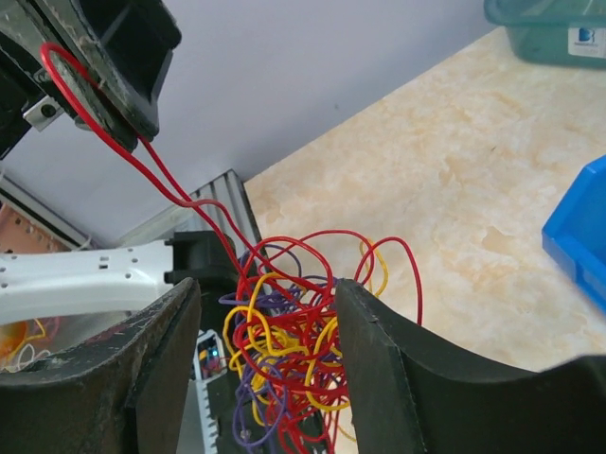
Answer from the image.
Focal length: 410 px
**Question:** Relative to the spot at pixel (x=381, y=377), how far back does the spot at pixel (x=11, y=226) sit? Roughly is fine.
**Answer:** roughly 53 centimeters

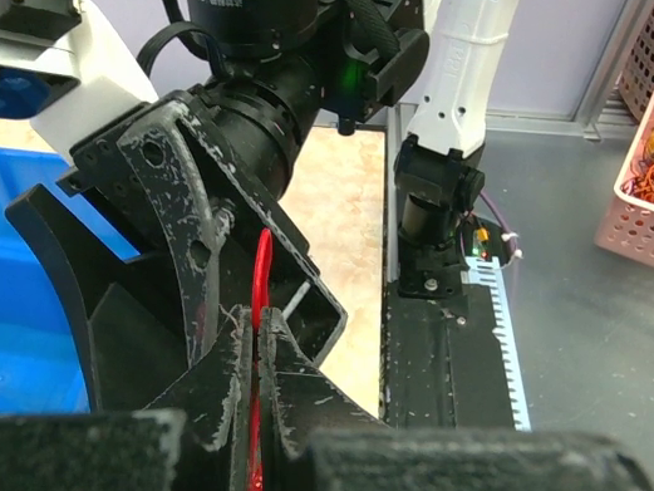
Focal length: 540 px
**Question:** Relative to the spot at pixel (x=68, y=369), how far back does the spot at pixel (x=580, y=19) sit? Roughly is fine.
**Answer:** roughly 28 centimeters

